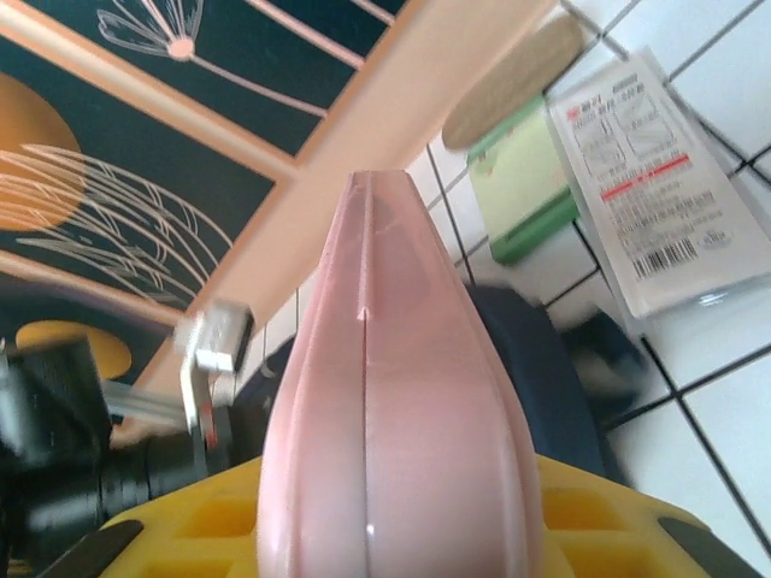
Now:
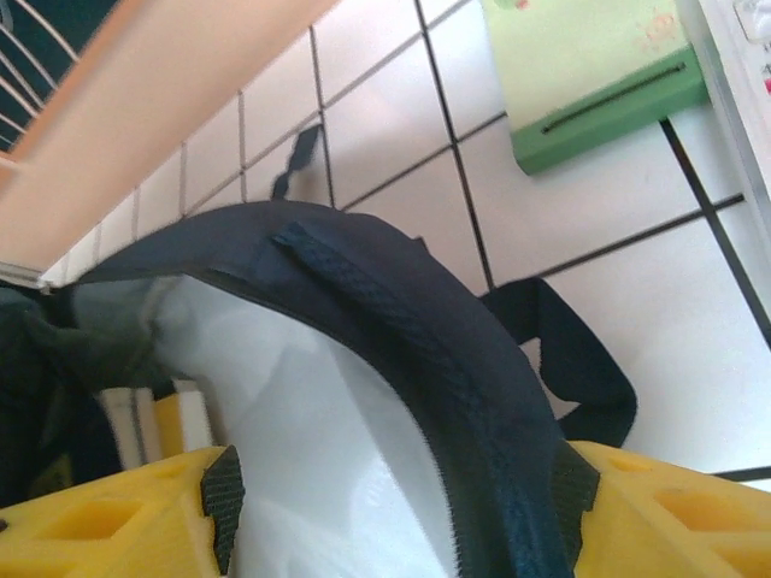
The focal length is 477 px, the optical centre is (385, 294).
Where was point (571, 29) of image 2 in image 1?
[515, 182]
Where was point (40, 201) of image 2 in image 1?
hidden
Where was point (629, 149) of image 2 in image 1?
[557, 242]
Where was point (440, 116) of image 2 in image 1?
[456, 243]
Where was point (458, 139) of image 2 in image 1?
[466, 255]
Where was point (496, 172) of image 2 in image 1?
[489, 269]
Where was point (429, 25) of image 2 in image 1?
[445, 190]
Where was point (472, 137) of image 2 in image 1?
[474, 252]
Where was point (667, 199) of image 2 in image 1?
[579, 266]
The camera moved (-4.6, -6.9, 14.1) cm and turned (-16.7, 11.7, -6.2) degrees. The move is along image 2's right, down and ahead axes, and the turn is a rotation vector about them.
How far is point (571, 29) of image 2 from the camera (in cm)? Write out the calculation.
In image 1: (515, 182)
Lens distortion: small
With the camera's turn undone = (515, 182) rotated by (16.7, -11.7, 6.2) degrees = (443, 39)
Disparity in x = 443 - 571 = -128 px
Pixels from centre = 443 - 385 = 58 px
Depth = (focal length * move right - pixels from centre * move ahead) / disparity = (477 * (-4.6) - 58 * 14.1) / (-128) = (-2194.2 - 817.8) / (-128) = -3012 / (-128) = 23.5 cm
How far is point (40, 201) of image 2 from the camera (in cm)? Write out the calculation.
In image 1: hidden, so can't triangulate
Depth: about 60.8 cm
